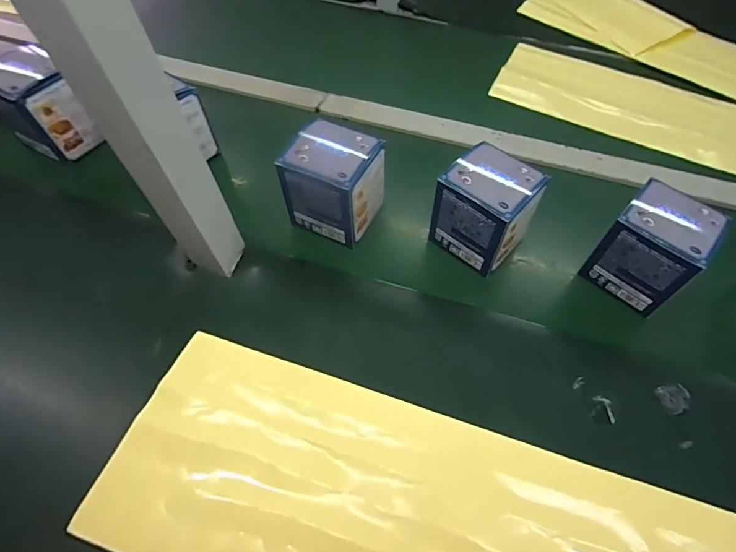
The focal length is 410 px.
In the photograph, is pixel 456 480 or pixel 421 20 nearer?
pixel 456 480

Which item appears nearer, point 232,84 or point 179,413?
point 179,413

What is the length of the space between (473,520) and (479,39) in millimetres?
740

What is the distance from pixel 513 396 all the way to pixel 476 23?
0.729 m

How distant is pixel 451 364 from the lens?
0.414 meters

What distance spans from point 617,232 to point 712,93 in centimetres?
48.2

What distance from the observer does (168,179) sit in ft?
1.038

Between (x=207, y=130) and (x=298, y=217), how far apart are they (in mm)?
169

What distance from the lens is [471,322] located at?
0.405 meters

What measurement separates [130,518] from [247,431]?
0.311ft

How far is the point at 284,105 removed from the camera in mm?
589

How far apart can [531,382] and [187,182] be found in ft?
1.135

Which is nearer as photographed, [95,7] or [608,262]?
[95,7]

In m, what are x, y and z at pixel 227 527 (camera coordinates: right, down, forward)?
(-0.102, 0.184, 0.314)

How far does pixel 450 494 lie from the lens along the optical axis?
12.70 inches

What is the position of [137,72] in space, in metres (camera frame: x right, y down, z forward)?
(-0.143, -0.127, 0.264)

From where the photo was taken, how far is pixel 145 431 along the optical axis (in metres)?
0.342

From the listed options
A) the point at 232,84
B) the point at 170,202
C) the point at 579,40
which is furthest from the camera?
the point at 579,40

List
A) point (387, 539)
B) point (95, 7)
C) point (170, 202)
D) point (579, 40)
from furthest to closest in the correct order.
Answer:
point (579, 40)
point (170, 202)
point (387, 539)
point (95, 7)

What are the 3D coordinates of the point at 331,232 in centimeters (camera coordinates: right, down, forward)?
(-3.9, -4.8, 45.0)

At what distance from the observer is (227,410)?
0.352 meters

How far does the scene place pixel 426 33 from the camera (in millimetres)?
737

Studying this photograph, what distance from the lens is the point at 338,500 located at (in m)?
0.318
